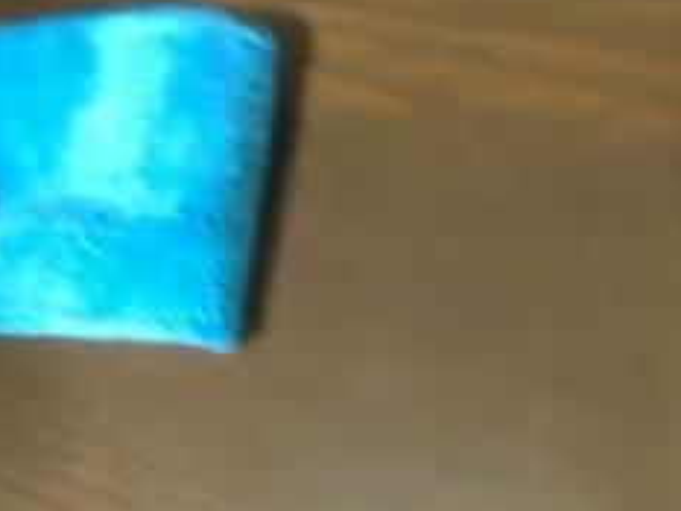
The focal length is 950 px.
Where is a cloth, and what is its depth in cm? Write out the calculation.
Location: (65, 211)
Edges: (50, 334), (73, 17)
Apparent size = sqrt((73 - 50)**2 + (334 - 17)**2) = 318 px
Actual size ~ 11.6 cm
Depth = focal length * actual size / apparent size = 950 * 11.6 / 318 = 34.7 cm
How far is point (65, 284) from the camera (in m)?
0.320
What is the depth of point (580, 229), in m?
0.299
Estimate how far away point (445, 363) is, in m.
0.299
